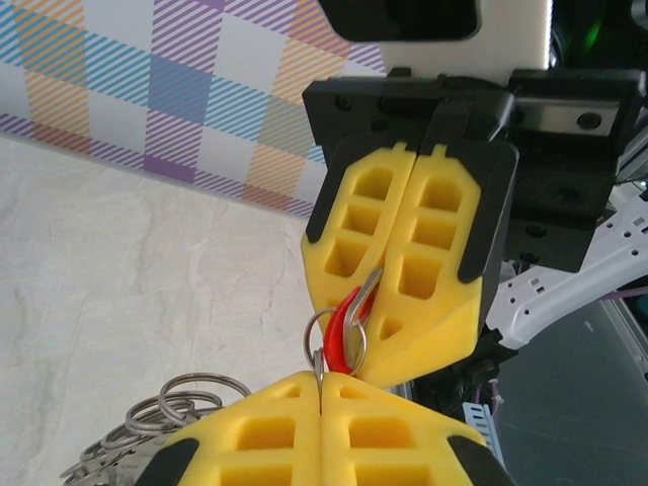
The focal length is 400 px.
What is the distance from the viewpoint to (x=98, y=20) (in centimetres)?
53.1

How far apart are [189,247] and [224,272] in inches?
2.44

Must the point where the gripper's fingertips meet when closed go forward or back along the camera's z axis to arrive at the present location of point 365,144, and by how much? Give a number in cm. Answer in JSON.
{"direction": "forward", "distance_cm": 3.0}

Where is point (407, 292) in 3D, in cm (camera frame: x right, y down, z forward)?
(2.4, 1.3, 10.8)

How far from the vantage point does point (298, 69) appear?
1.878 ft

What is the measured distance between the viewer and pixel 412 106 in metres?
0.126

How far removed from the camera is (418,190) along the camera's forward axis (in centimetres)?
10.9

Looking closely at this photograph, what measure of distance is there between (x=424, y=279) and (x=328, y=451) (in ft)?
0.181

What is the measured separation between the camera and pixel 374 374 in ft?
0.329

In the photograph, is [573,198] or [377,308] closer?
[377,308]

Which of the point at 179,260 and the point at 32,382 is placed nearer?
the point at 32,382

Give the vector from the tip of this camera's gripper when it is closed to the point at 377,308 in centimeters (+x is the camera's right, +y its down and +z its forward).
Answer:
(1.4, -1.9, 0.9)

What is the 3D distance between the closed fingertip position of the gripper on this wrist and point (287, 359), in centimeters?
41.7

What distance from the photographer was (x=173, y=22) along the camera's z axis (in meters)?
0.531

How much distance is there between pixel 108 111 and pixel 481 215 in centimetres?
67.4

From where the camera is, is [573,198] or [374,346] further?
[573,198]

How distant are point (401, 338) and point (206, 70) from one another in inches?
22.89

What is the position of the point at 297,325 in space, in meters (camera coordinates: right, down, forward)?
(-0.028, 0.109, 0.534)

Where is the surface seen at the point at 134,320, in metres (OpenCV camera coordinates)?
(-0.214, 0.089, 0.460)

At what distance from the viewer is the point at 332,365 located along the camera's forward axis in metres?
0.099

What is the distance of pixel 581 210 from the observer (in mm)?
129

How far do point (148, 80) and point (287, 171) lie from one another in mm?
255

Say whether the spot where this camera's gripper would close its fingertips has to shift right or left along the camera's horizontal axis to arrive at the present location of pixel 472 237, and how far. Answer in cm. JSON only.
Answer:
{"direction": "right", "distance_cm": 3.7}

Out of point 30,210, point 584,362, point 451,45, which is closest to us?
point 451,45

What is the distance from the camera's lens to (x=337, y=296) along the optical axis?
0.354ft

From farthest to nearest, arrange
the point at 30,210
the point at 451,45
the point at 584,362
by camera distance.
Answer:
the point at 584,362 → the point at 30,210 → the point at 451,45
